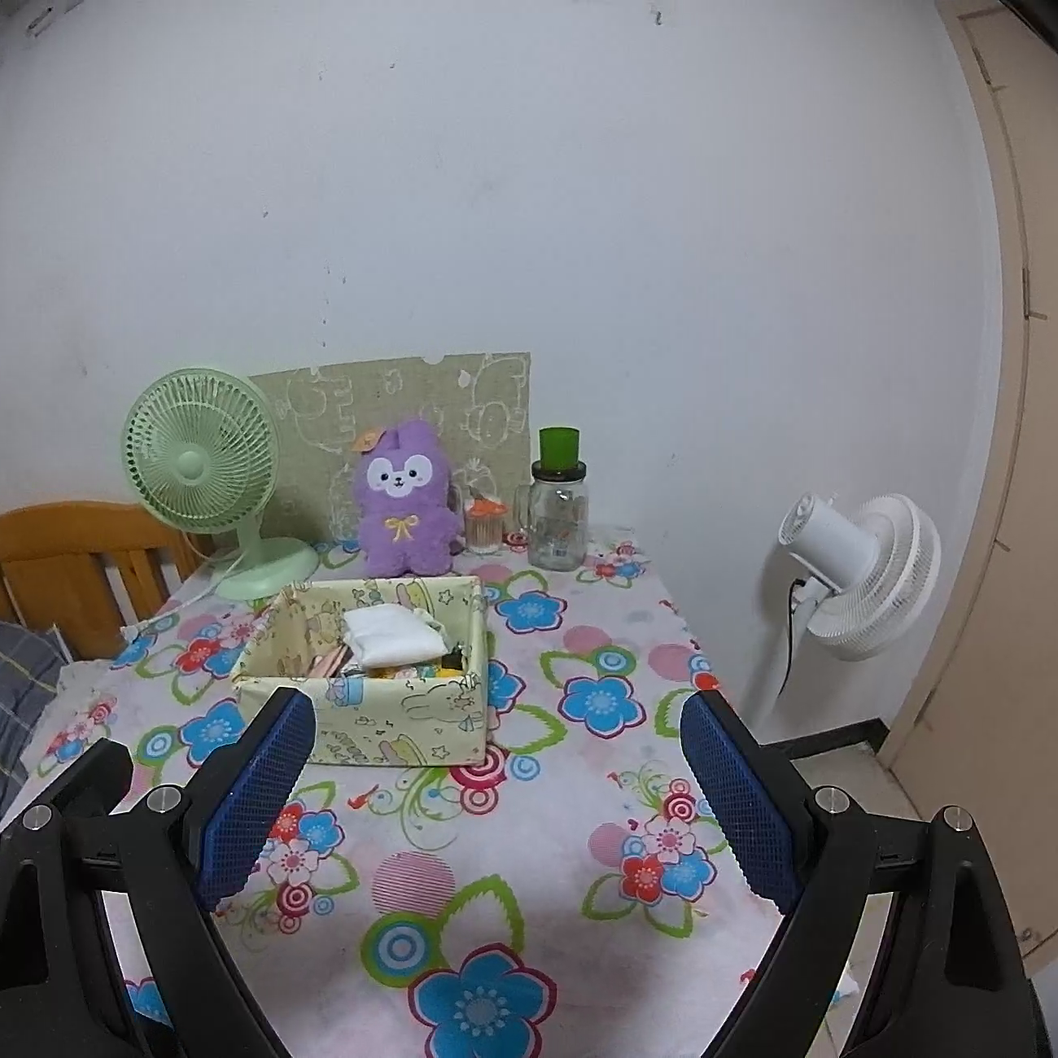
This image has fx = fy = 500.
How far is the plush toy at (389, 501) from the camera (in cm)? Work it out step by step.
True size: about 12.7 cm
Edge pixels: (357, 505), (447, 494)
Apparent size = sqrt((447 - 357)^2 + (505 - 494)^2) = 91 px
Depth = focal length * true size / apparent size = 500 * 12.7 / 91 = 69.8 cm
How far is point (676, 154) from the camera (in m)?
0.540
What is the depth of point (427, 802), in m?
0.356
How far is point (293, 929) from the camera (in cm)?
24.8
